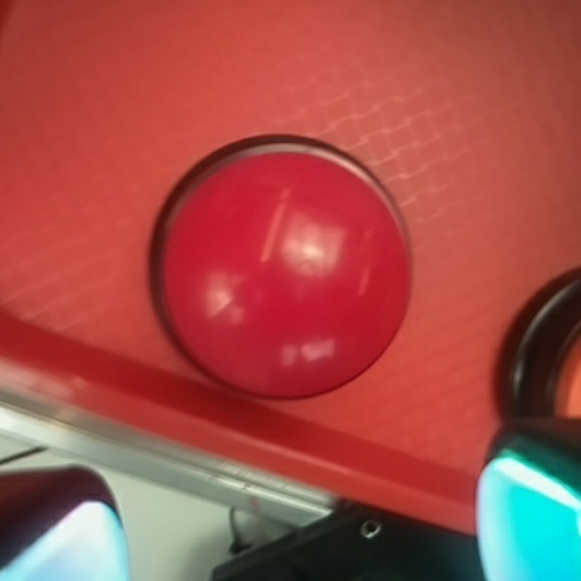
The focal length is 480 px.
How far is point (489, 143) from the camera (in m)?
0.168
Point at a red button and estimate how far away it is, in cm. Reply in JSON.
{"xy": [282, 266], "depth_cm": 13.0}
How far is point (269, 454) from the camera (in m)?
0.163
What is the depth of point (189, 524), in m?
0.194
